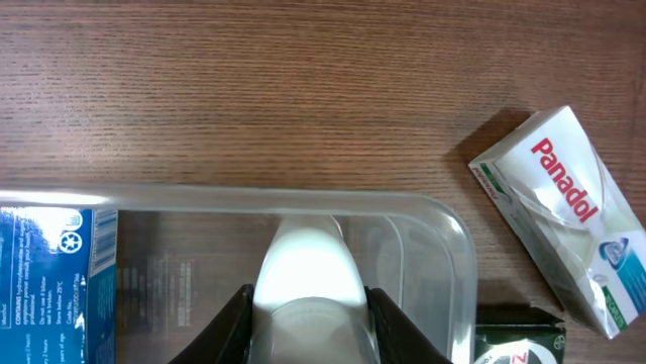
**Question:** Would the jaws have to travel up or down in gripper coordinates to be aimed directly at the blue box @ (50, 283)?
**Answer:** It's down in the gripper's frame.

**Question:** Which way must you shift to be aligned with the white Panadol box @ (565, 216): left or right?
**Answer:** My answer: right.

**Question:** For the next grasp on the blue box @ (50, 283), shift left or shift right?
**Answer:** Hmm, left.

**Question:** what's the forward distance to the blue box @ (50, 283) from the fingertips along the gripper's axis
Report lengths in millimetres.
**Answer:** Approx. 32 mm.

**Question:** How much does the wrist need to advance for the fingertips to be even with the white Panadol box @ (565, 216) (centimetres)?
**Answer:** Something like 7.2 cm.

